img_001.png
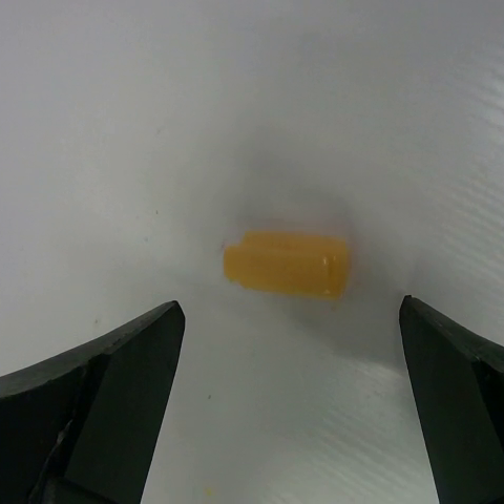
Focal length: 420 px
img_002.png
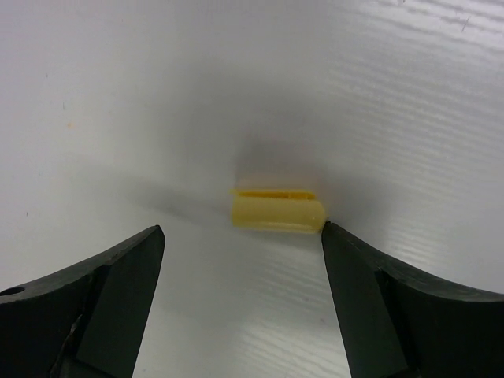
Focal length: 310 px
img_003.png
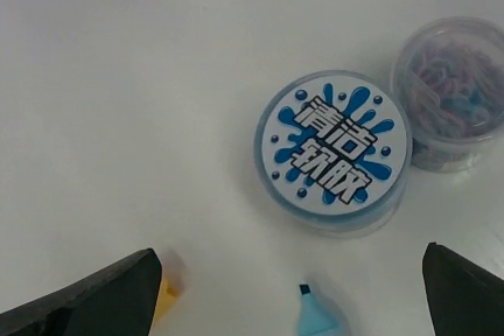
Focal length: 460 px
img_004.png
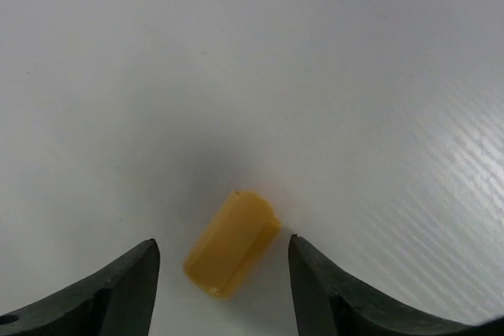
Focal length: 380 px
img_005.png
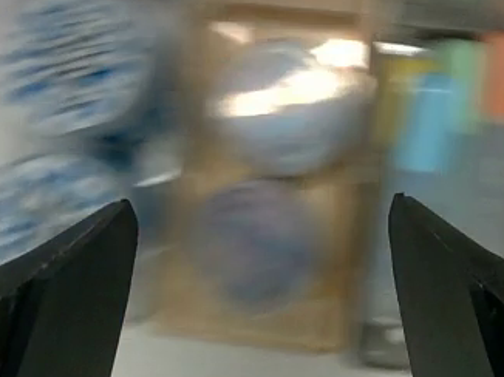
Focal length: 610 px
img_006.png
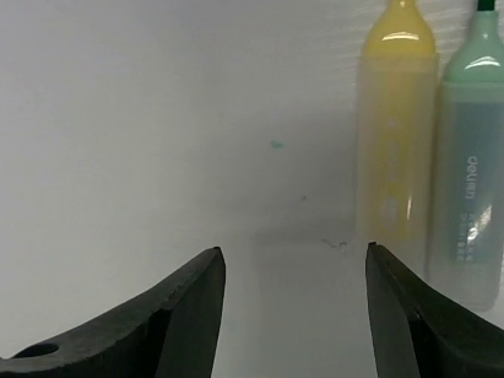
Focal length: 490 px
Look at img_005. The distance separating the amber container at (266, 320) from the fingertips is 12.4 centimetres.
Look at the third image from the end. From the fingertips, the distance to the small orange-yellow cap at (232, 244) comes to 0.9 centimetres.
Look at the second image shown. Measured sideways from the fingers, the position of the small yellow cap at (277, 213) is 1.6 centimetres to the right.
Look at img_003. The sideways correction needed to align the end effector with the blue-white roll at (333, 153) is 1.6 centimetres to the right.
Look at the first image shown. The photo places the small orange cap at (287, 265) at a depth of 14.9 centimetres.
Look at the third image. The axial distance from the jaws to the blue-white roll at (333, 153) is 4.9 centimetres.
